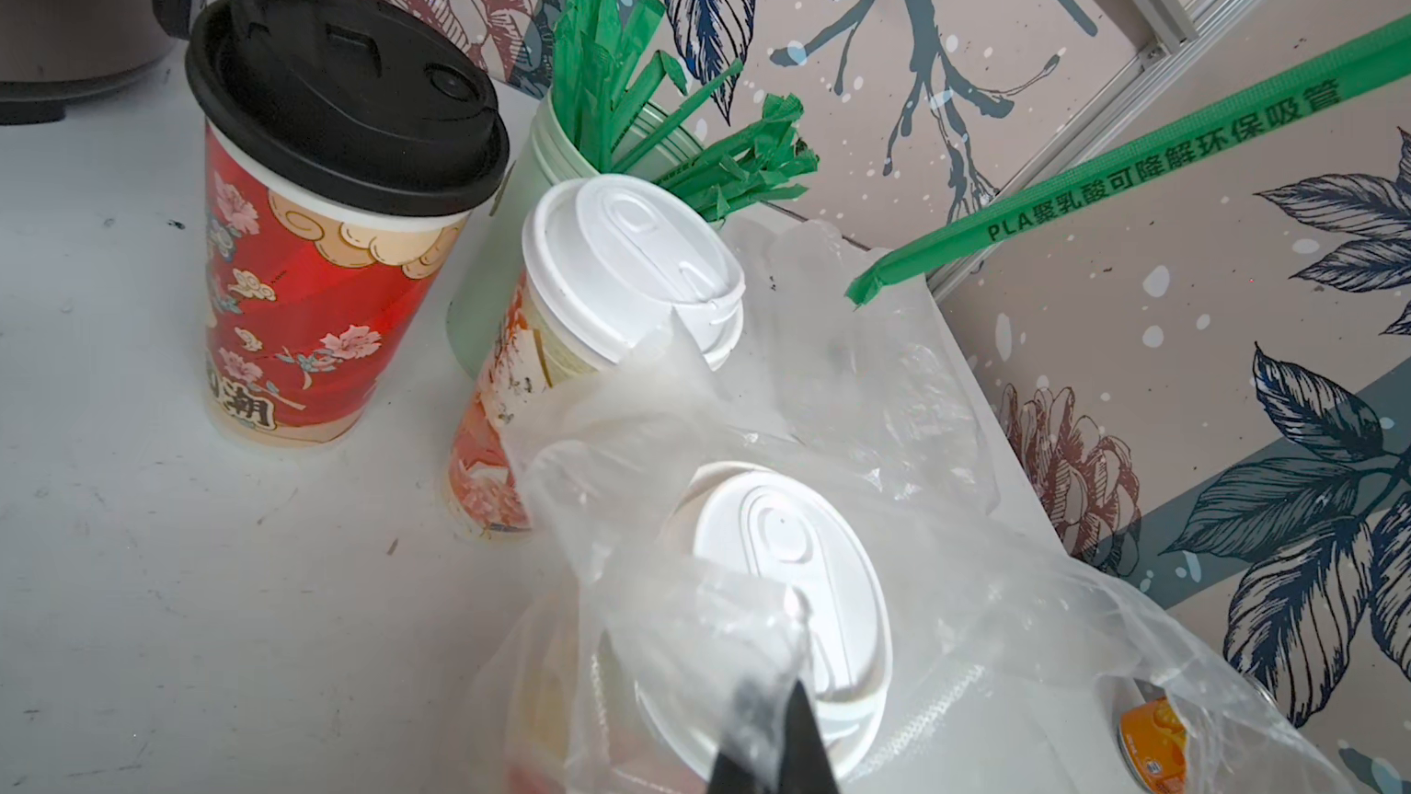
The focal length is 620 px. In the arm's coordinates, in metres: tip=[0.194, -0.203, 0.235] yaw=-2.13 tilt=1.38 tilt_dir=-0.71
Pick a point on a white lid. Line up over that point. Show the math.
White lid: at (793, 573)
Where the gripper would land: below the image
Error right in the image ≈ 0.042 m
Error up in the image ≈ 0.057 m
Image right, in the arm's axes = (cos(yaw), sin(yaw)) = (cos(-2.13), sin(-2.13)) = (-0.531, -0.848)
Image up, in the arm's axes = (-sin(yaw), cos(yaw)) = (0.848, -0.531)
Move = error right × image right + error up × image up = 0.042 × (-0.531, -0.848) + 0.057 × (0.848, -0.531) = (0.026, -0.066) m
New position = tip + move = (0.194, -0.203) + (0.026, -0.066) = (0.220, -0.269) m
Length of the move = √(0.026² + (-0.066)²) = 0.071 m
Already lined up (within 0.02 m)? 0.071 ≥ 0.02, so no
